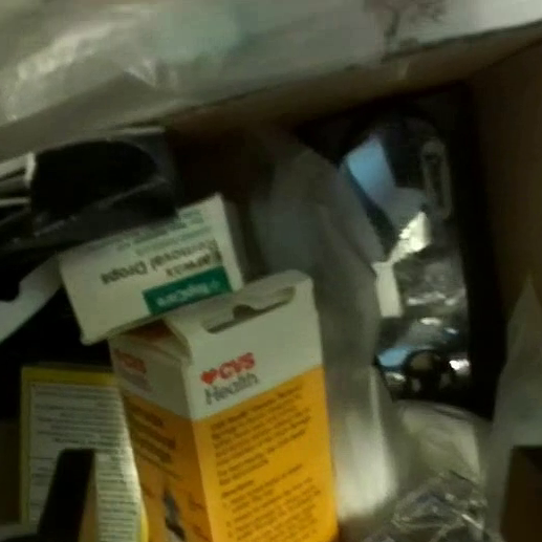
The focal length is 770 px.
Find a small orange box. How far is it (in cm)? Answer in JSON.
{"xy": [266, 498], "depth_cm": 22.0}
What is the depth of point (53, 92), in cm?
17.6
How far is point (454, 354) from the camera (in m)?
0.272
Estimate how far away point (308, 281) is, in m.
0.206
